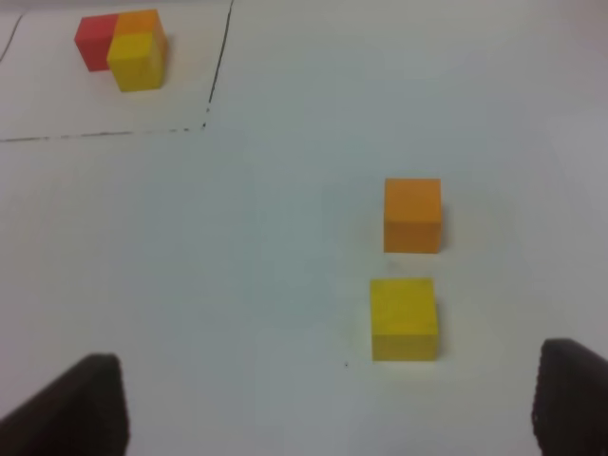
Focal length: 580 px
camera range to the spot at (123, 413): 120 millimeters
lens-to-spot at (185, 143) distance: 532 millimeters
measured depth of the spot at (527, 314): 397 millimeters
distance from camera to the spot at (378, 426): 359 millimeters
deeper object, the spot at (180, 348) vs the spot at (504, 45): the spot at (504, 45)
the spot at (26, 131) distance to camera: 562 millimeters
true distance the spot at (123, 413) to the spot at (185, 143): 435 millimeters
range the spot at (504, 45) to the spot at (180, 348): 429 millimeters
